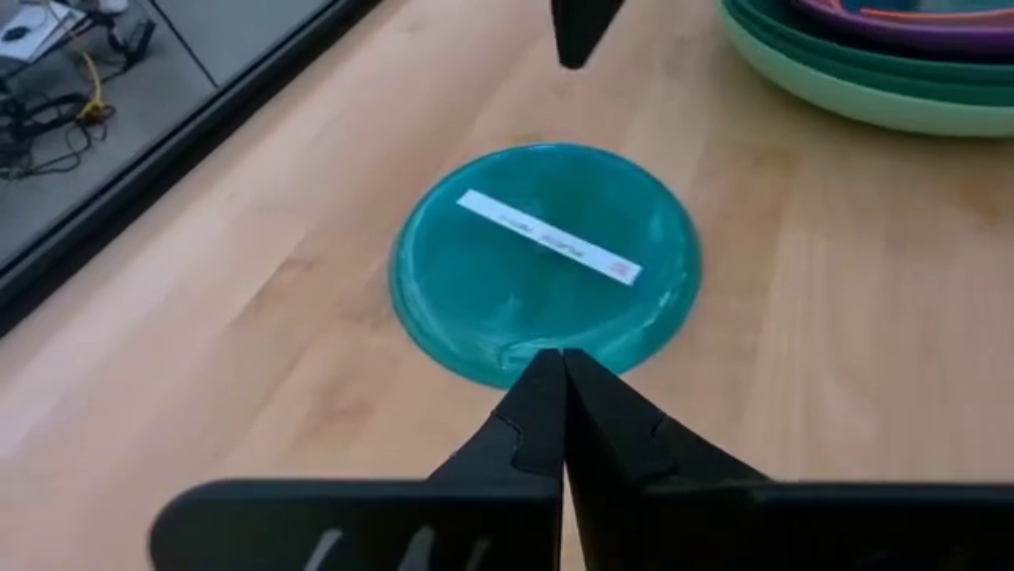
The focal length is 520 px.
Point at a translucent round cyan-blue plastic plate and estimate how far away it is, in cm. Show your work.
Location: (498, 300)
Endpoints: (389, 282), (697, 243)
Span in pixels = sqrt((697 - 389)^2 + (282 - 243)^2) = 310 px
Physical span ≈ 15.1 cm
Depth = focal length * physical span / span in pixels = 520 * 15.1 / 310 = 25.3 cm
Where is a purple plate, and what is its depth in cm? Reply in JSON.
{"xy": [967, 32], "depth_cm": 23.1}
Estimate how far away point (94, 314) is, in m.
0.266
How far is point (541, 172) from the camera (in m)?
0.282
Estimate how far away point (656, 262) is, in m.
0.239
